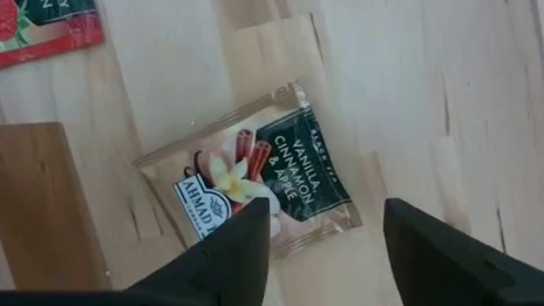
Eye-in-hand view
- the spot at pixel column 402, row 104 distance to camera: 6.2 in
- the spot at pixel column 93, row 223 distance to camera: 6.7 in
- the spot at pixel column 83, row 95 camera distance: 6.4 in
